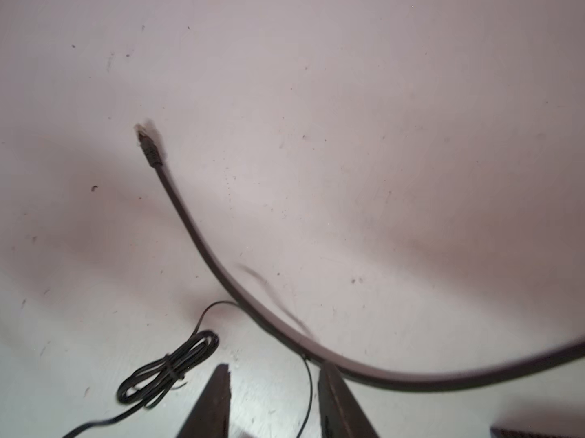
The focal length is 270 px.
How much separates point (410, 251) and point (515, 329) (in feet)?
0.216

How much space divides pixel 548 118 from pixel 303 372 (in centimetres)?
21.3

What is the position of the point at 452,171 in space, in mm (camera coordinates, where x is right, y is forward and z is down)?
(102, 186, -28)

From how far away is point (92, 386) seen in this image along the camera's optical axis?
230 millimetres

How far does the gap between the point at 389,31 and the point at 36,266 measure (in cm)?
39.2

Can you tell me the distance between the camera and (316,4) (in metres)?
0.232

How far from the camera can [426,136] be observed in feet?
0.636

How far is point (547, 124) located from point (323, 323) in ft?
0.585

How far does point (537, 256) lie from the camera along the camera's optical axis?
16.9 cm

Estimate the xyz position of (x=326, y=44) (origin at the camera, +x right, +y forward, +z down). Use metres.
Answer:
(0.026, 0.224, -0.130)

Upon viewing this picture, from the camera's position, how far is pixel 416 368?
17.4 centimetres

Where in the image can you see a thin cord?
(310, 381)

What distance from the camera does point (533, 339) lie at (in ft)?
0.535

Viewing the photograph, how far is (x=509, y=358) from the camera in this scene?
0.164 metres

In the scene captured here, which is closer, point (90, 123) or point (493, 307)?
point (493, 307)

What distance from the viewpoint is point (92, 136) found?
0.907 feet

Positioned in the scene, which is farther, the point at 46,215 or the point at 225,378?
the point at 46,215

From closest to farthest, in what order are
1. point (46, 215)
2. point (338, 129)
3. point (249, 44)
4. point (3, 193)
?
1. point (338, 129)
2. point (249, 44)
3. point (46, 215)
4. point (3, 193)
